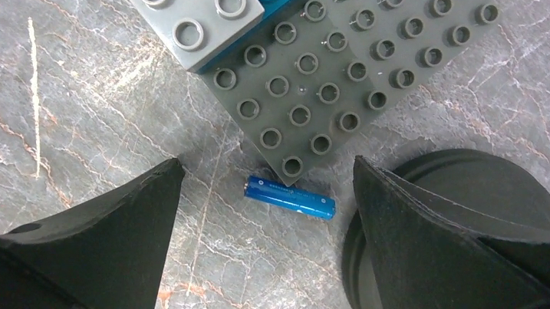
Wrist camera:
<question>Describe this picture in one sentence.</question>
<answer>Two dark gripper fingers reach toward a small blue cylindrical piece on a grey surface, next to some studded toy building bricks and a round black object.</answer>
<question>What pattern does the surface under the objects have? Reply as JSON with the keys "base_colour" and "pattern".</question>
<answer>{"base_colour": "grey", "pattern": "marble-like veins"}</answer>
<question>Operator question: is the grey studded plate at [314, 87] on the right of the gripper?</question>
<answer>Yes.</answer>
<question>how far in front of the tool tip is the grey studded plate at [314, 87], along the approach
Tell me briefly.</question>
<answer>1.0 inches along the approach axis.</answer>
